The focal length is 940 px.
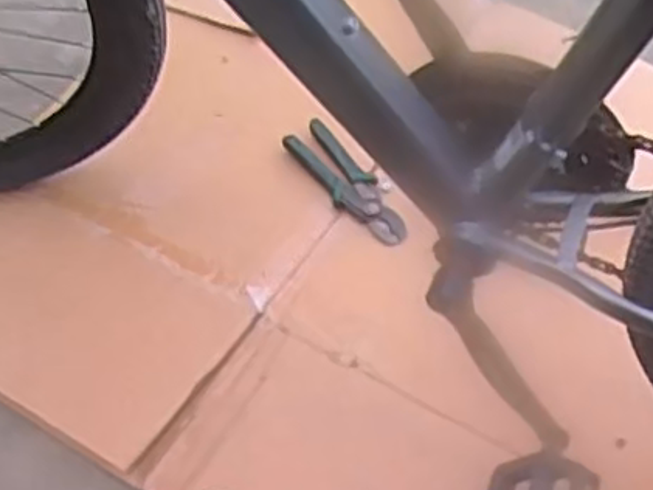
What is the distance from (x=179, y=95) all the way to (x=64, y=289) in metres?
0.266

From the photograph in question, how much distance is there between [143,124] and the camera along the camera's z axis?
106.2cm

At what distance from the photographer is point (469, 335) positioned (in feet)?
2.128

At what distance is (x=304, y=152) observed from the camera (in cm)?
100.9

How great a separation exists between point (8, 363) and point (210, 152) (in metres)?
0.304

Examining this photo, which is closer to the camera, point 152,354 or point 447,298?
point 447,298

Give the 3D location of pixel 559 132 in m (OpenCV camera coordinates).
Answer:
(0.128, -0.062, 0.517)

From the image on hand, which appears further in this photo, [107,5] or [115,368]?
[115,368]

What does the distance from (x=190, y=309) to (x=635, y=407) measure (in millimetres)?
419

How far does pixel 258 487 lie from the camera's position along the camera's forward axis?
82.7 centimetres

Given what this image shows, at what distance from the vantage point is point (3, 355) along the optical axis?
89.8 centimetres

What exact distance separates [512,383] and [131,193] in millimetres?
514

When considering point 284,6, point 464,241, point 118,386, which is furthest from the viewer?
point 118,386

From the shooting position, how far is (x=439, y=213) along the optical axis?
62.0 cm

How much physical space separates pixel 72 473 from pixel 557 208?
0.494 metres

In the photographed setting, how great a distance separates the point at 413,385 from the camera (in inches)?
34.73

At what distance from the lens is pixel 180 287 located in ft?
3.014

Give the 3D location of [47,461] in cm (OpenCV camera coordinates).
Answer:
(-24.8, 19.3, 84.8)

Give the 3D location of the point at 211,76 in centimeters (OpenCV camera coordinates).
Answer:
(-12.9, -19.0, 108.1)

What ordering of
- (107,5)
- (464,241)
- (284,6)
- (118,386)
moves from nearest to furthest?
(284,6) → (464,241) → (107,5) → (118,386)

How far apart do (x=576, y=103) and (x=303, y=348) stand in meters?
0.454

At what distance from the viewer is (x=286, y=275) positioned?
3.072ft

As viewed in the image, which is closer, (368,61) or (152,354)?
(368,61)
